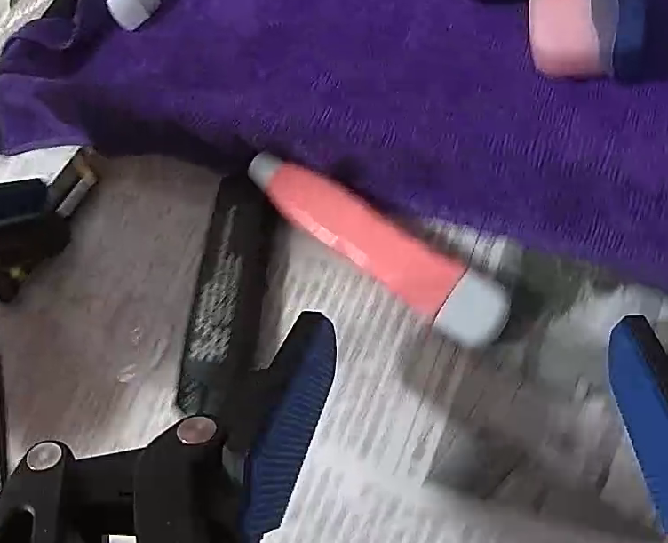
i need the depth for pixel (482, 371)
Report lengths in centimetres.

13.3 cm

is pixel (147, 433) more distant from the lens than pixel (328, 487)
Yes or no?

Yes

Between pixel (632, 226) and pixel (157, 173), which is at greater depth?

Pixel (157, 173)

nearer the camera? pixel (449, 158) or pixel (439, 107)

Pixel (449, 158)

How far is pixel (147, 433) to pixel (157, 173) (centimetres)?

9.9 cm

